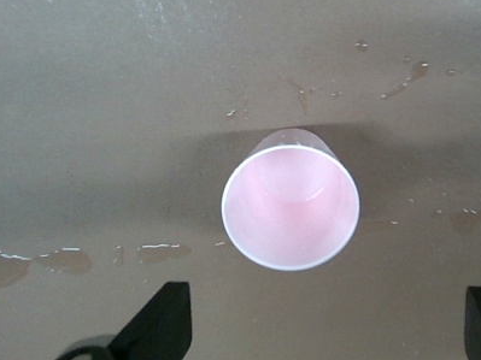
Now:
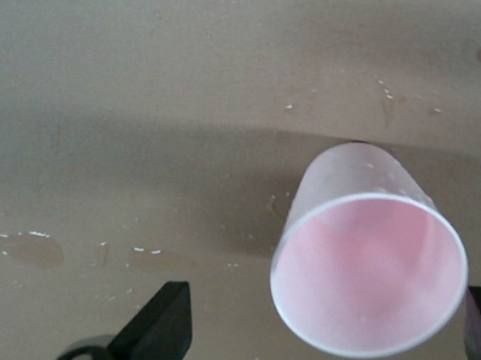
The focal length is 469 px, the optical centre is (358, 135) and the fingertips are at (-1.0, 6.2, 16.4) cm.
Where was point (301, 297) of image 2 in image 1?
[255, 238]
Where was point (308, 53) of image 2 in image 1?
[234, 72]
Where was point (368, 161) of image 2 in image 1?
[283, 134]
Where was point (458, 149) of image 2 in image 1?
[364, 118]
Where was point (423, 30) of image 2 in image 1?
[312, 38]
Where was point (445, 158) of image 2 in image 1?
[355, 127]
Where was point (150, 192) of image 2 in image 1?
[144, 198]
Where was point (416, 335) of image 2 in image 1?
[337, 245]
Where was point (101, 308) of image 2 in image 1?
[127, 300]
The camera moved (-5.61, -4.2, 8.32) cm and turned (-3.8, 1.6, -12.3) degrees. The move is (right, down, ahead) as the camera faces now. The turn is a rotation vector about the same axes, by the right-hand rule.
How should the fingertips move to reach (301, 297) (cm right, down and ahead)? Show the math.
Same point in image 1: (255, 238)
Lens distortion: small
With the camera's turn undone = (255, 238) rotated by (3.8, -1.6, 12.3) degrees = (226, 181)
Disparity in y = 181 - 297 = -116 px
Pixels from centre = 181 - 135 = 46 px
Depth = (focal length · move down - pixels from centre · move ahead) / disparity = (469 · (-4.2) - 46 · 8.32) / (-116) = (-1969.8 - 382.72) / (-116) = -2352.52 / (-116) = 20.3 cm
Right of the camera = (x - centre x) · depth / focal length = (301 - 358) · 20.3 / 469 = -2.5 cm
Down from the camera = (y - centre y) · depth / focal length = (297 - 135) · 20.3 / 469 = 7.0 cm
From the fingertips = (right, down, depth) - fingertips = (-2.5, 7.0, 20.3) - (-1.0, 6.2, 16.4) = (-1.5, 0.8, 3.9) cm
Is that point where the fingertips would close? no
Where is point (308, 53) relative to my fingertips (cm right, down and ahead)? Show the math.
Same point in image 1: (234, 72)
Lens distortion: small
With the camera's turn undone = (234, 72) rotated by (3.8, -1.6, 12.3) degrees = (238, 13)
Disparity in x = 238 - 308 = -70 px
Pixels from centre = 238 - 358 = -120 px
Depth = (focal length · move right - pixels from centre · move ahead) / disparity = (469 · (-5.61) - (-120) · 8.32) / (-70) = (-2631.09 - (-998.4)) / (-70) = -1632.69 / (-70) = 23.3 cm
Right of the camera = (x - centre x) · depth / focal length = (308 - 358) · 23.3 / 469 = -2.5 cm
Down from the camera = (y - centre y) · depth / focal length = (53 - 135) · 23.3 / 469 = -4.1 cm
From the fingertips = (right, down, depth) - fingertips = (-2.5, -4.1, 23.3) - (-1.0, 6.2, 16.4) = (-1.5, -10.3, 6.9) cm
Is that point where the fingertips would close? no
